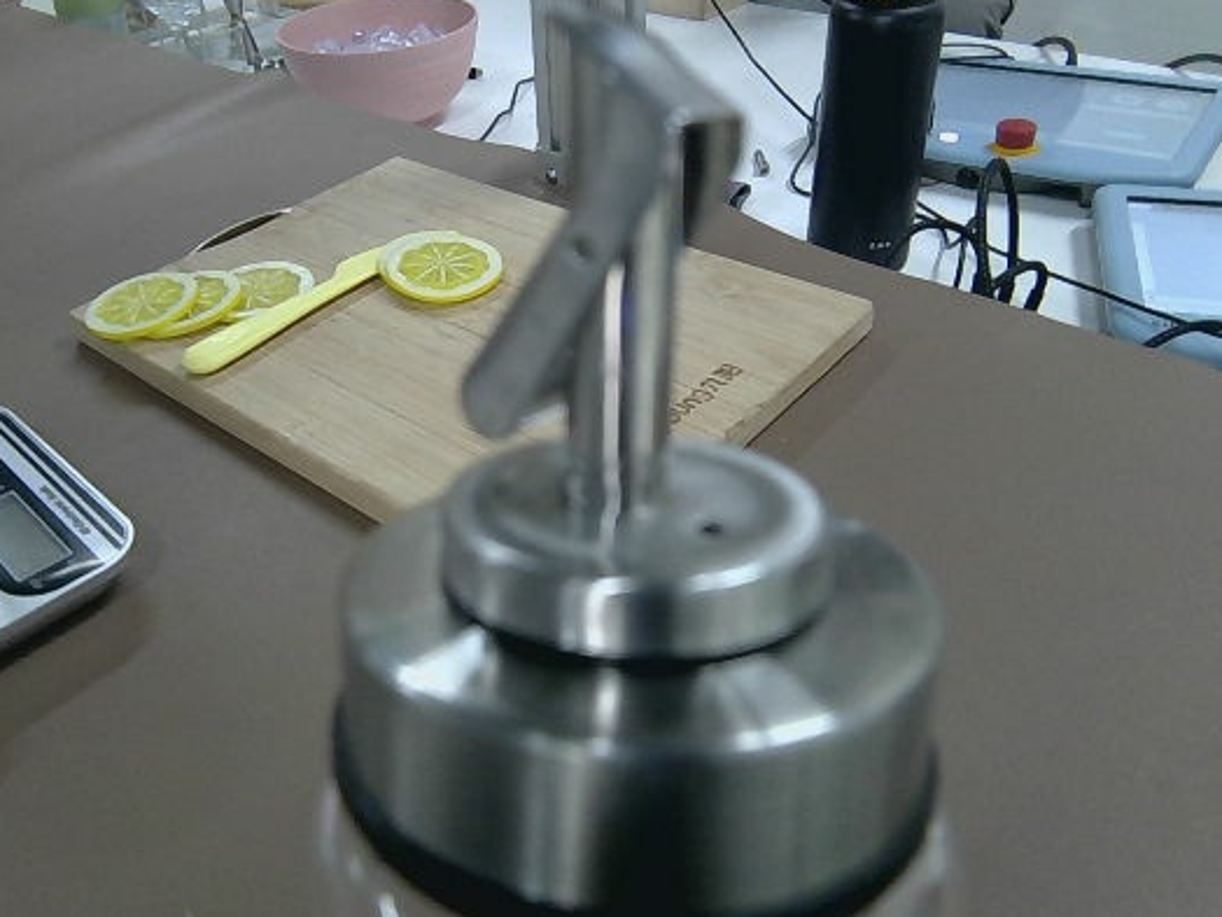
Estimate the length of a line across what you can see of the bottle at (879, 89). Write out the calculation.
Physical span ≈ 6.6 cm
Edges: (825, 81), (931, 97)
Apparent span = √((931 − 825)² + (97 − 81)²) = 107 px
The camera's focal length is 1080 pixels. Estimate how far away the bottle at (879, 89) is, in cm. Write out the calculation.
Distance from the camera = focal length × physical span ÷ apparent span = 1080 × 6.6 ÷ 107 = 66.6 cm
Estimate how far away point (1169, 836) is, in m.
0.296
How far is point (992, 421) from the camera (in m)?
0.450
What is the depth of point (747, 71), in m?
1.111
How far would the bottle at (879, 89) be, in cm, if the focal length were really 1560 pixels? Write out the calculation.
Distance from the camera = focal length × physical span ÷ apparent span = 1560 × 6.6 ÷ 107 = 96.2 cm
